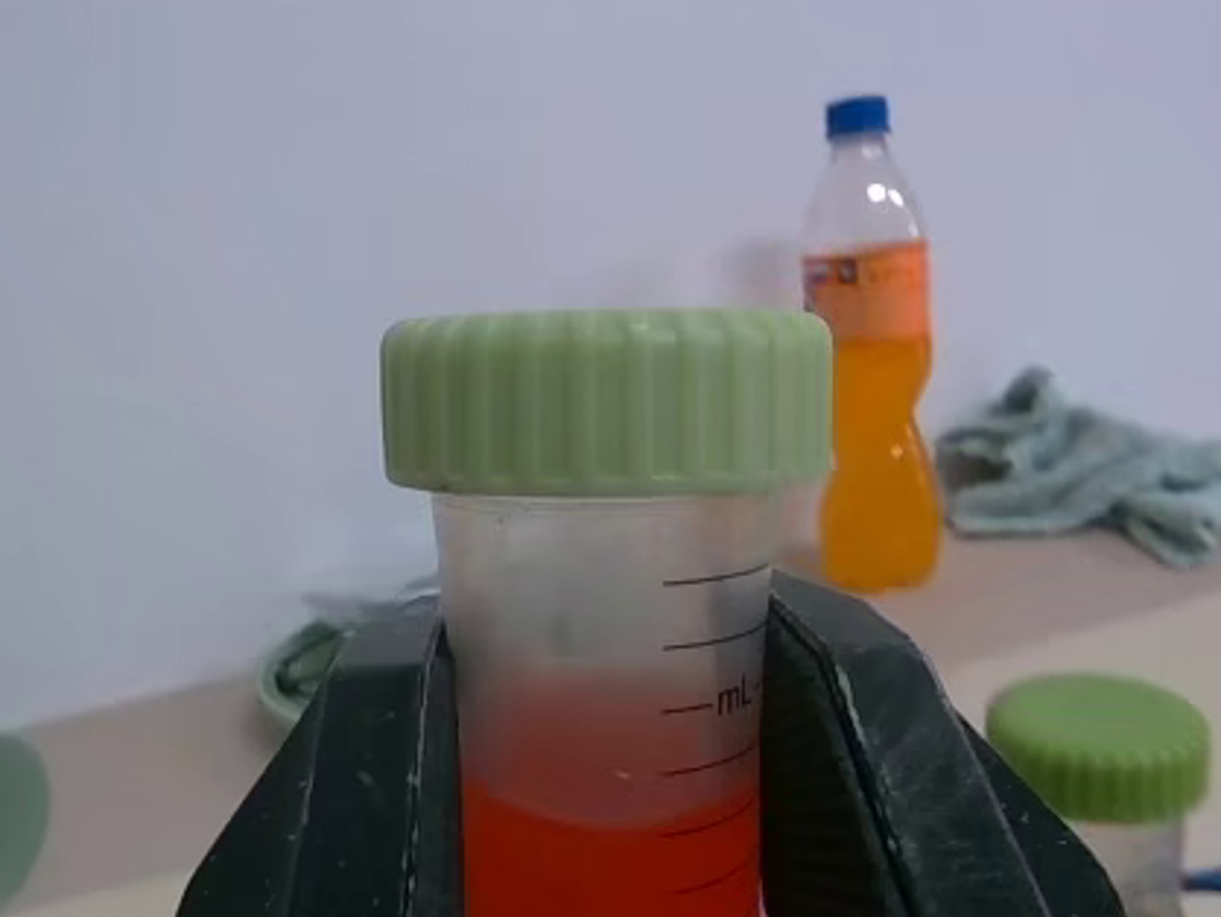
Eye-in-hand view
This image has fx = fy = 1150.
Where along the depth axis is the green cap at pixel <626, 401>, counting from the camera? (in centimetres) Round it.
7cm
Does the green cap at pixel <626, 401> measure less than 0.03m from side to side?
yes
